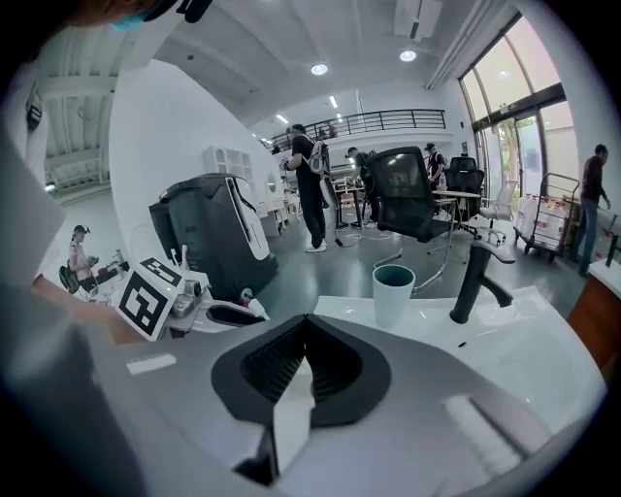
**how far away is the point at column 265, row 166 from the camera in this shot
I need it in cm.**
376.0 cm

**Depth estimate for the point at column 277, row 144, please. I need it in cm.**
603.9 cm

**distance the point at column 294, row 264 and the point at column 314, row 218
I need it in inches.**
24.8 in

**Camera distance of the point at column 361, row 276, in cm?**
128.0 cm

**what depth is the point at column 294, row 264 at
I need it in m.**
1.785 m

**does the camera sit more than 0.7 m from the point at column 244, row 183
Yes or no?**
yes

